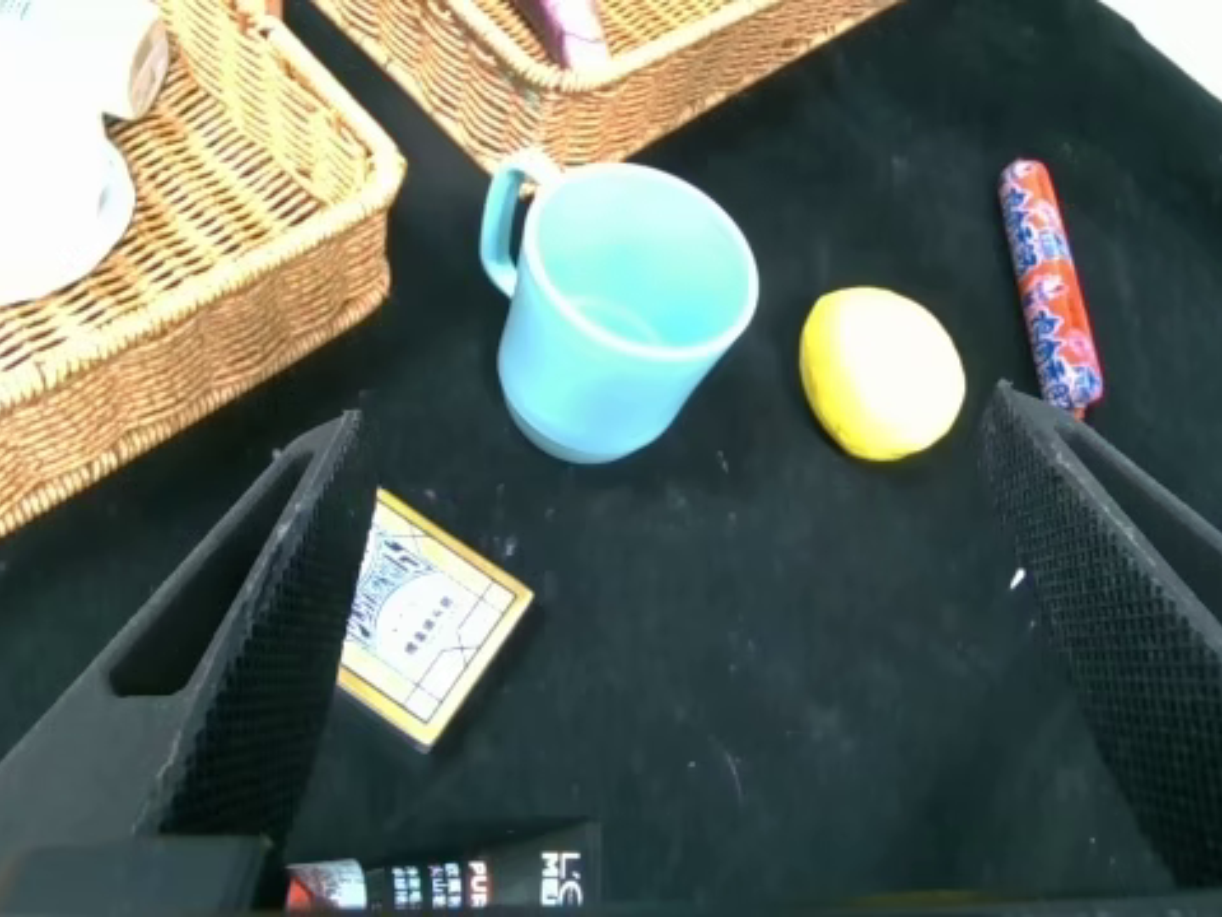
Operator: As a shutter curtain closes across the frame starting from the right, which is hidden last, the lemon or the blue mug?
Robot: the blue mug
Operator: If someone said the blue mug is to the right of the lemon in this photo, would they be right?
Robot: no
